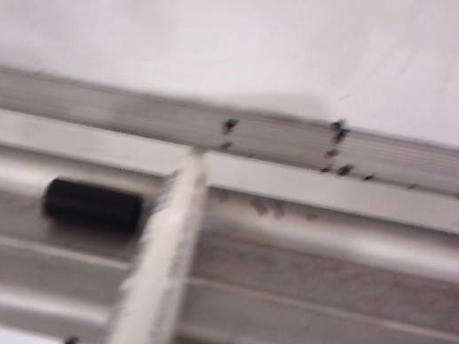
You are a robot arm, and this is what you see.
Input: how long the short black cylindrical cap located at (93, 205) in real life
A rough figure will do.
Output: 0.03 metres
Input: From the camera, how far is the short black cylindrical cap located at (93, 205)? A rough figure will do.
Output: 0.14 metres
